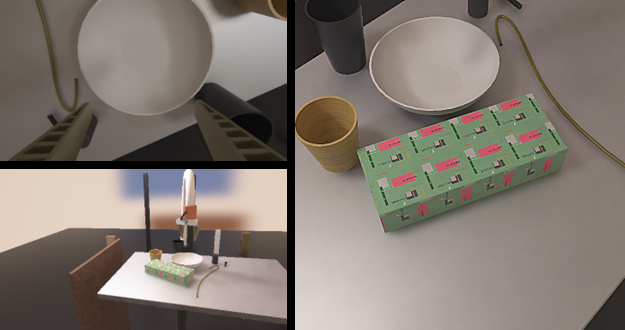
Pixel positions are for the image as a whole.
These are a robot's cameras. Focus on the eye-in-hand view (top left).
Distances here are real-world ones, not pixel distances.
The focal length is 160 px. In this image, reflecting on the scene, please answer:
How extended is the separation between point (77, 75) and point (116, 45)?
9.2 cm

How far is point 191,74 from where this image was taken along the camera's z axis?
0.265 metres

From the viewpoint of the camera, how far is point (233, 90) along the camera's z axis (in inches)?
12.23

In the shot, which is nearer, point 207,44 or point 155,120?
point 207,44

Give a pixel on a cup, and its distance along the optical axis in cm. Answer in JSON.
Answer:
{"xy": [237, 108], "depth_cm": 20.5}

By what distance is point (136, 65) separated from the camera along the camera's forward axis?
0.283m

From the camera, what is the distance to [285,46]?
279 millimetres

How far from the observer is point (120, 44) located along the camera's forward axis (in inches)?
10.53

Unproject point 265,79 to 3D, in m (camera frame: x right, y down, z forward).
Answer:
(0.230, -0.001, 0.303)

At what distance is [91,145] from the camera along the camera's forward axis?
358 mm

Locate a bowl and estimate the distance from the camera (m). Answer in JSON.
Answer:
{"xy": [145, 53], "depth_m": 0.275}

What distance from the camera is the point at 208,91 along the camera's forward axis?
10.82 inches

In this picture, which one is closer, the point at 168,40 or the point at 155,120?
the point at 168,40

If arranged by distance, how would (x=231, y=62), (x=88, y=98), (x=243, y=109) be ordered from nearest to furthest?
(x=243, y=109)
(x=231, y=62)
(x=88, y=98)

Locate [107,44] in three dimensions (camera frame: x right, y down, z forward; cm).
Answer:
(-5.8, -5.8, 26.0)

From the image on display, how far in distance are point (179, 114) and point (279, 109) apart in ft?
5.056

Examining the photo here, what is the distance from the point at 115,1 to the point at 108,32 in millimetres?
49

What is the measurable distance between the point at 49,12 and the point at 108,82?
14.2 cm

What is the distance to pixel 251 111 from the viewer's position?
194mm
